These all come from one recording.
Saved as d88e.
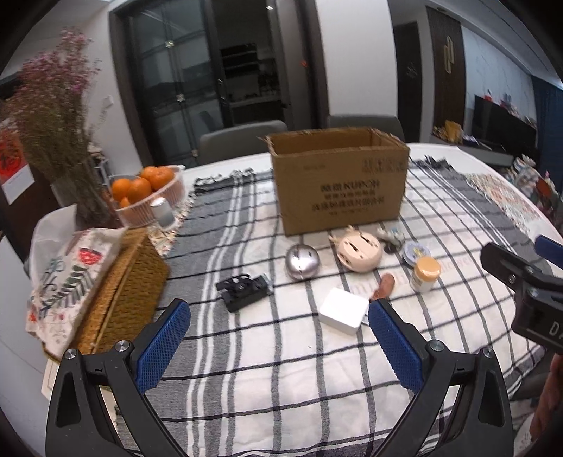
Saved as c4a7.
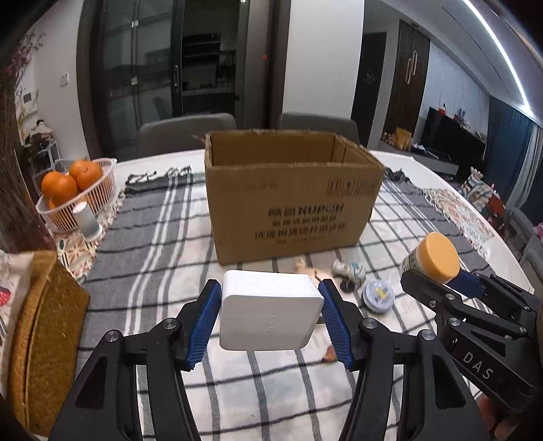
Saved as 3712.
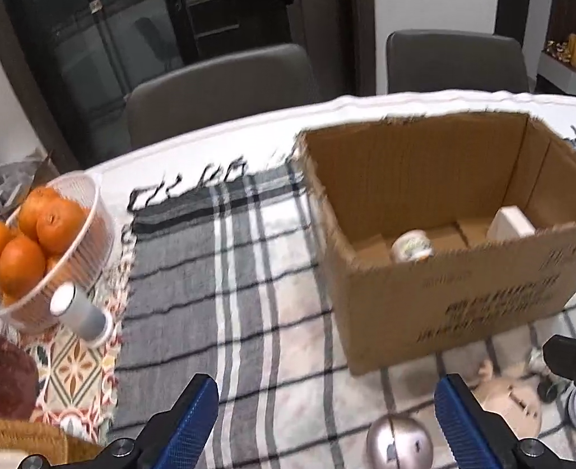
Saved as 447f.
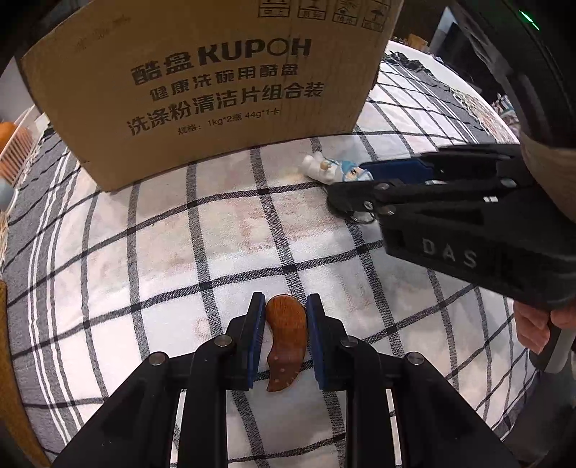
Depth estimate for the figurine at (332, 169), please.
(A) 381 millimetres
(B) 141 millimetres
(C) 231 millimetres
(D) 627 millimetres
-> (B)
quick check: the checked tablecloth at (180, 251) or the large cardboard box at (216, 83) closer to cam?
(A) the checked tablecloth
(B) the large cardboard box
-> (B)
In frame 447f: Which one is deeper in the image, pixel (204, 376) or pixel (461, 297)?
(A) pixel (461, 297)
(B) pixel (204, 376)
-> (A)
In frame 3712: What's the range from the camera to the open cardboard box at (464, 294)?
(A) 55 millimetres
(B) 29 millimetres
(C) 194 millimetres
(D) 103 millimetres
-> (C)
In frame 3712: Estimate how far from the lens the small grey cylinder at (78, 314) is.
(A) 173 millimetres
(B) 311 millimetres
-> (B)
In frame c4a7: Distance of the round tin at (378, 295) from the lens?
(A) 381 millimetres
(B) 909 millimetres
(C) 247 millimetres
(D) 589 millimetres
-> (C)
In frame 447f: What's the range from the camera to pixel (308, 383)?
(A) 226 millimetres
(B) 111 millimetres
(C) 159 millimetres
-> (B)
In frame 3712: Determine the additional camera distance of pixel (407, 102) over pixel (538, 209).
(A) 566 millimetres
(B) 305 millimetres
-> (B)
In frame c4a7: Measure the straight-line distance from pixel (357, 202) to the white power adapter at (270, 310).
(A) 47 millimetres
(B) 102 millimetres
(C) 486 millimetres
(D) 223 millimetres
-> (D)
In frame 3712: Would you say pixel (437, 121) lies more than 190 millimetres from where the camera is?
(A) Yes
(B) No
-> (A)
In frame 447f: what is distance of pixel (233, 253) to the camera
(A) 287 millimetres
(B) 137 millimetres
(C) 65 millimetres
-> (B)
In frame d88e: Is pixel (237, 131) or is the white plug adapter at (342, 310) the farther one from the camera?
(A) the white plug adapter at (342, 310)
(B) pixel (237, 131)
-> (B)
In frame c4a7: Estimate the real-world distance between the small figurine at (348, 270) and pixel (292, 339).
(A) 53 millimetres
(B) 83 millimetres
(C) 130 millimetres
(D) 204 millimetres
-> (D)
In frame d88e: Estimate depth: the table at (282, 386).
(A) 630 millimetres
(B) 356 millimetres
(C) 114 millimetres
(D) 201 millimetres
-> (D)
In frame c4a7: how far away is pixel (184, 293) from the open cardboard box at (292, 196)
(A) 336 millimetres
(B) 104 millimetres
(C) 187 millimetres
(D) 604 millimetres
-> (C)
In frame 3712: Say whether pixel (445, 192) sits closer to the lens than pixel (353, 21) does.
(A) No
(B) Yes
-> (B)
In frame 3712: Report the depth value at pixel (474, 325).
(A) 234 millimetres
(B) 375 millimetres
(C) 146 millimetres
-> (A)
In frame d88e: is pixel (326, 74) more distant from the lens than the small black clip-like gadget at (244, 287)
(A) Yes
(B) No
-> (A)
